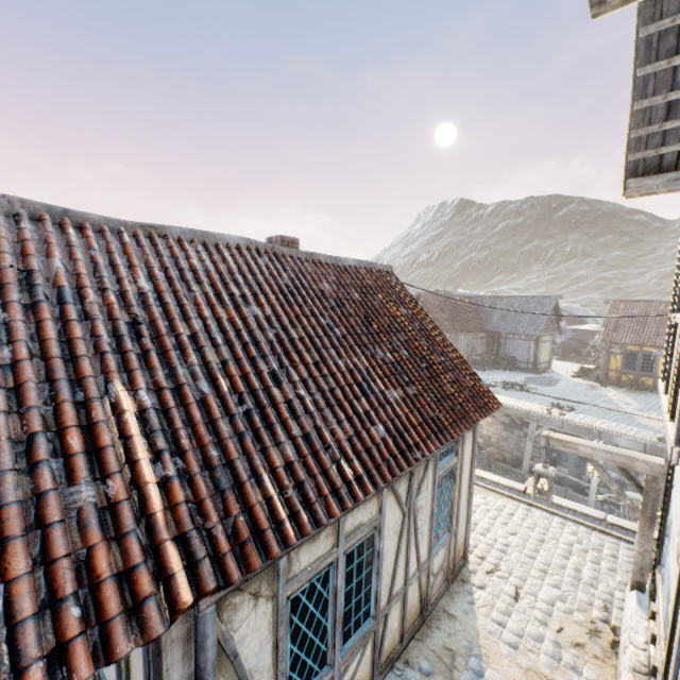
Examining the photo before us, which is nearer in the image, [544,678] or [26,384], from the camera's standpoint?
[26,384]

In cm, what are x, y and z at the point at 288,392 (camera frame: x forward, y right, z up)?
(405, -61, -63)

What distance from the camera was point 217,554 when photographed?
8.55 feet

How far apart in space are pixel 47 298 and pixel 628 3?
489 centimetres

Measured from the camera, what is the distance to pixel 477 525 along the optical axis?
795 centimetres

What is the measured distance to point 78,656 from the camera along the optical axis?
190 cm

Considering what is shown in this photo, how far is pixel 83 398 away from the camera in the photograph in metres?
2.79

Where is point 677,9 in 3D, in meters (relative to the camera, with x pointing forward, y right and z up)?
(4.11, 4.08, 4.00)

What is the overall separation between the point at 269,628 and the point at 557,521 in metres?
8.04

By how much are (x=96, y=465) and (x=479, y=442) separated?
753 inches

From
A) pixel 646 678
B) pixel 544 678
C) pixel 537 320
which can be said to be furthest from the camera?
pixel 537 320

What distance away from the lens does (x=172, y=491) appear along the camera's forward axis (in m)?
2.69

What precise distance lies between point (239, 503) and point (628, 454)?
551 centimetres

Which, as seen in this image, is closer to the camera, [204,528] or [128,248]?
[204,528]

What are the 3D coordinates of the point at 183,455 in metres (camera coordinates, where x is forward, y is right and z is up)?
(2.94, -1.35, -1.00)

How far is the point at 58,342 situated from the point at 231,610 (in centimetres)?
266

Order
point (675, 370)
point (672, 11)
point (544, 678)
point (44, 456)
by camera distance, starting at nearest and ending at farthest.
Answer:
point (44, 456), point (675, 370), point (672, 11), point (544, 678)

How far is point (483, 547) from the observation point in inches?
284

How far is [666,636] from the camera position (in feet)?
11.2

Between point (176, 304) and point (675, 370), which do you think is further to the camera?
point (176, 304)

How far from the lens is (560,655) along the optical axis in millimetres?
5035

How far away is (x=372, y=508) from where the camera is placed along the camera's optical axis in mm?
4070

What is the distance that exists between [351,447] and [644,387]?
86.6 feet
